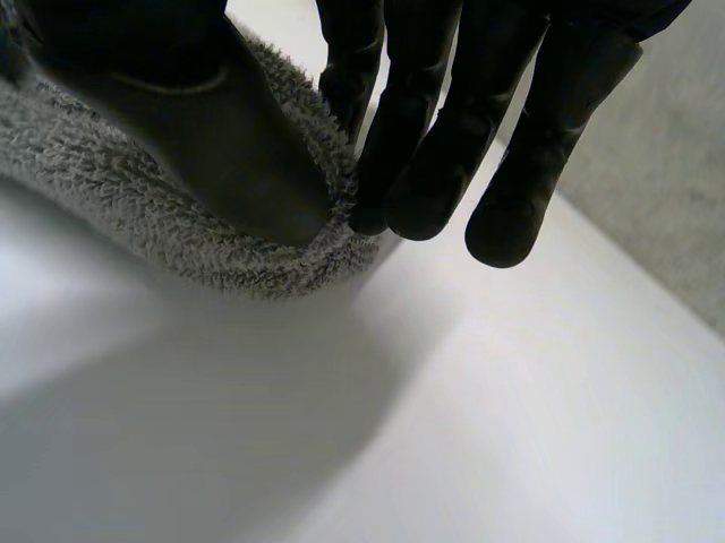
The range from the camera to the spot at pixel (582, 165) is 61.3 cm.
Relative to the camera, the spot at pixel (670, 227) sits at a depth of 57.7 cm.
Along the camera's viewing axis, the spot at pixel (608, 181) is 60.1 cm out.
